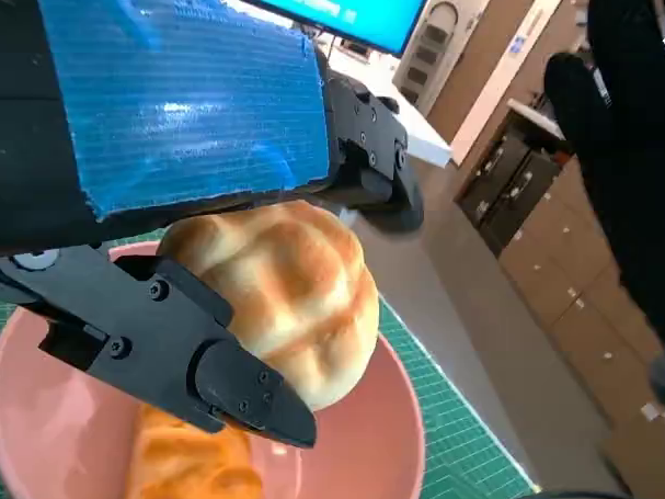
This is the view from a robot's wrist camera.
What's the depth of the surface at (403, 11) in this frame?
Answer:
about 123.3 centimeters
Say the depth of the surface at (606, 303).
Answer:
about 202.2 centimeters
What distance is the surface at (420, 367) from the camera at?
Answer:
about 40.1 centimeters
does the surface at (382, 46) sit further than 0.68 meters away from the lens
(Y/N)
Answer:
Y
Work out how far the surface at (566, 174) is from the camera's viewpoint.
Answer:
about 240.5 centimeters
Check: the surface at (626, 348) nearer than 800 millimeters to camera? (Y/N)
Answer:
N
